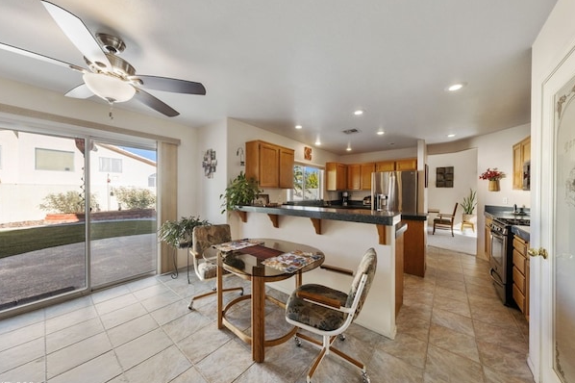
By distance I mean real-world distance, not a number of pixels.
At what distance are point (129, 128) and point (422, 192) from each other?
541cm

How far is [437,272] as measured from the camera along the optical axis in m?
3.38

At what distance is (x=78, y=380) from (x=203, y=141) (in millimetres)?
3143

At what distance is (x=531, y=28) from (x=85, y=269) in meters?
5.10

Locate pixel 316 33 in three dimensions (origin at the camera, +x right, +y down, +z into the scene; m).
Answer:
(0.22, -1.13, 1.49)

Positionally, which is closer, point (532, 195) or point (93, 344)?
point (532, 195)

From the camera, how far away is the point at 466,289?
9.08 ft

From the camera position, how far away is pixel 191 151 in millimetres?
3782

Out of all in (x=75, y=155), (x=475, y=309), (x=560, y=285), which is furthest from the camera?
(x=75, y=155)

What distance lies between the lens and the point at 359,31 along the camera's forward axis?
1459 mm

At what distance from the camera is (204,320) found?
86.0 inches

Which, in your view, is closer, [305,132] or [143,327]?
[143,327]

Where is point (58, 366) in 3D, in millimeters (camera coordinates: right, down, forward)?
(-1774, 1357, 1659)

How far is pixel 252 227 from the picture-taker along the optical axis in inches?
125

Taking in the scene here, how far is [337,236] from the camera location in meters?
2.23

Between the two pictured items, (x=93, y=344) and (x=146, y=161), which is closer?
(x=93, y=344)

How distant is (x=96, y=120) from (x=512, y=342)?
5149mm

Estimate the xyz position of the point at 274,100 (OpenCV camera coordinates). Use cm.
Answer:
(-16, -116, 267)

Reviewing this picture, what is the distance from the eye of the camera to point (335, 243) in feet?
7.40

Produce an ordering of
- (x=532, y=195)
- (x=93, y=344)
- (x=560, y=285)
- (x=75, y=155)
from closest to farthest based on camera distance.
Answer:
(x=560, y=285), (x=532, y=195), (x=93, y=344), (x=75, y=155)

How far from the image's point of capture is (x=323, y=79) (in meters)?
2.14

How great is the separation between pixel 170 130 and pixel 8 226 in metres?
2.13

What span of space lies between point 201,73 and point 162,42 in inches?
17.8
